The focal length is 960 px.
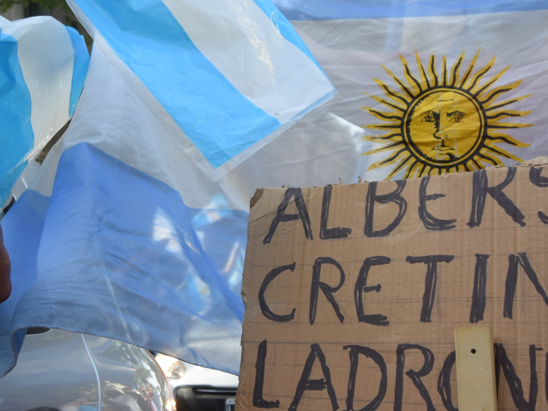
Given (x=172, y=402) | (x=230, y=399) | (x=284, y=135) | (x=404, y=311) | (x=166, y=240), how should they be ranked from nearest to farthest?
1. (x=404, y=311)
2. (x=166, y=240)
3. (x=284, y=135)
4. (x=172, y=402)
5. (x=230, y=399)

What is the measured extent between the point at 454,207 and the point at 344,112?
0.63 m

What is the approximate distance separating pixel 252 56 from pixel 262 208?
0.33 metres

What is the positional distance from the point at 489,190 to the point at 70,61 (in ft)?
3.41

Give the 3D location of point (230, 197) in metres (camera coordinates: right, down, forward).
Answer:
(-0.10, -0.02, 2.16)

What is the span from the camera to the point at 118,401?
229 cm

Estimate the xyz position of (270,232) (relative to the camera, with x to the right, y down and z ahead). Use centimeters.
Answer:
(-1, 5, 180)

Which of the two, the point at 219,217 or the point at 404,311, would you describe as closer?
the point at 404,311

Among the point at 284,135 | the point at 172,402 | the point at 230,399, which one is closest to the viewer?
the point at 284,135

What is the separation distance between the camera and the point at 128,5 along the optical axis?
6.45 ft

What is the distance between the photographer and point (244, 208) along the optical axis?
7.11ft

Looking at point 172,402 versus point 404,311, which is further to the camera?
point 172,402

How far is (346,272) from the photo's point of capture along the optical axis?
1.71m

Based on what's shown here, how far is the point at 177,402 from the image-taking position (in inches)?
268

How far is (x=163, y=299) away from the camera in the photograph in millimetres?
1861

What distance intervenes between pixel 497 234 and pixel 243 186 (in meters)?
0.73

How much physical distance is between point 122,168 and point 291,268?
441 mm

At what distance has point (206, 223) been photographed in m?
2.09

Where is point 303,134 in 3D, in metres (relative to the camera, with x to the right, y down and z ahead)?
(0.07, -0.17, 2.28)

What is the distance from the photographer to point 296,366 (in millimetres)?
1693

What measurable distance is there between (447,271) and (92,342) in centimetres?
109

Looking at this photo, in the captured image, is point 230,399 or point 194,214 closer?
point 194,214

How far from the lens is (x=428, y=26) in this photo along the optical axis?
2.26 metres
